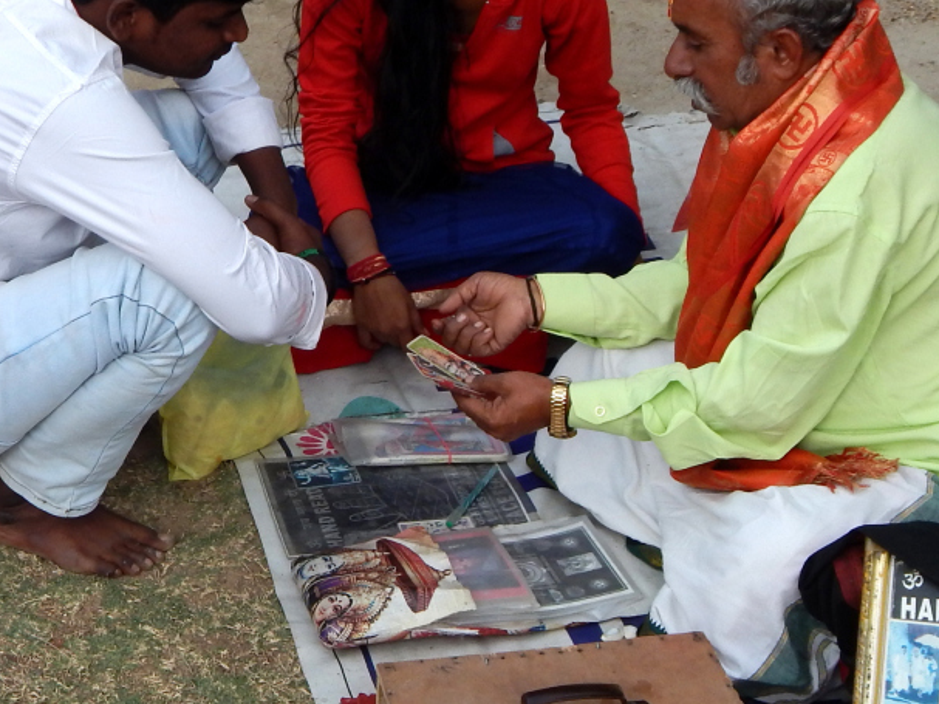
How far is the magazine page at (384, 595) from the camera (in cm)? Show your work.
Edge pixels: (309, 613), (453, 570)
Actual size ~ 29.2 cm
Size in the image = sqrt((453 - 309)**2 + (613 - 570)**2) = 150 px
Focal length ~ 1510 px
Depth = focal length * actual size / size in the image = 1510 * 29.2 / 150 = 293.9 cm
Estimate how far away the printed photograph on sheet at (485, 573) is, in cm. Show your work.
Edge pixels: (433, 536), (536, 603)
Actual size ~ 24.8 cm
Size in the image = sqrt((536 - 433)**2 + (603 - 536)**2) = 123 px
Depth = focal length * actual size / size in the image = 1510 * 24.8 / 123 = 304.5 cm
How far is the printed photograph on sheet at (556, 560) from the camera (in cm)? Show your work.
Edge pixels: (500, 539), (629, 589)
Actual size ~ 28.2 cm
Size in the image = sqrt((629 - 500)**2 + (589 - 539)**2) = 138 px
Depth = focal length * actual size / size in the image = 1510 * 28.2 / 138 = 308.6 cm
